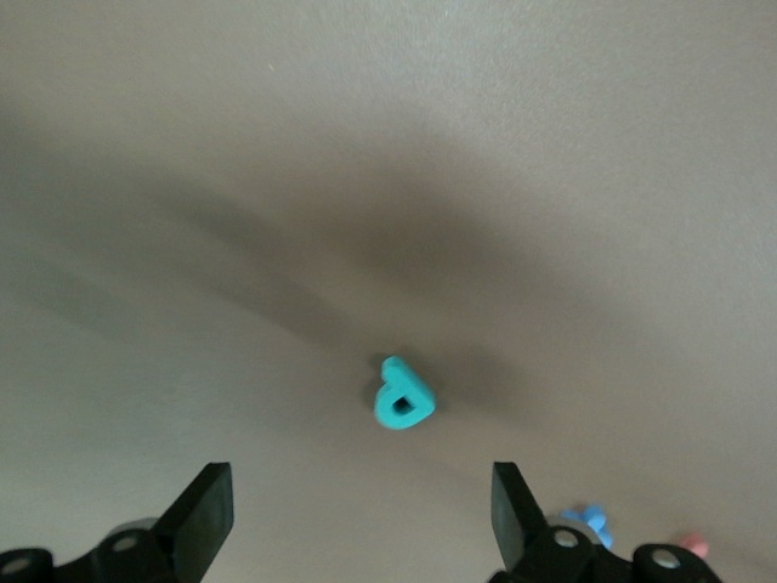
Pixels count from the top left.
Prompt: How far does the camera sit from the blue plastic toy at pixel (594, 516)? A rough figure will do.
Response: Around 24 cm

